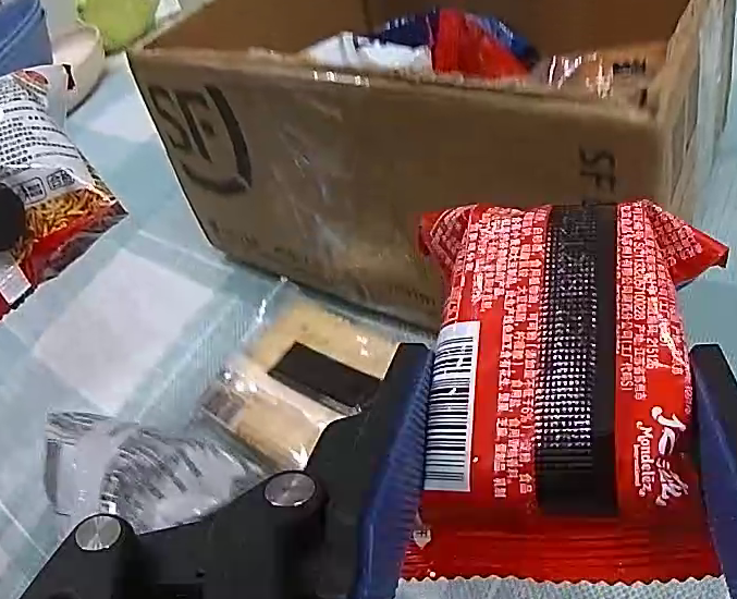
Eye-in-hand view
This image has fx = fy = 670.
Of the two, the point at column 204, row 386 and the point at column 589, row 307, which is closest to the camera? point at column 589, row 307
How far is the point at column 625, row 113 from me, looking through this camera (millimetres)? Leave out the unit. 149
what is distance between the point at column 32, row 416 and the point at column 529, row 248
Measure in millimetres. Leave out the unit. 281
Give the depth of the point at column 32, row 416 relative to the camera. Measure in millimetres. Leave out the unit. 307
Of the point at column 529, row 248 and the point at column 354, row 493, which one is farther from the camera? point at column 529, row 248
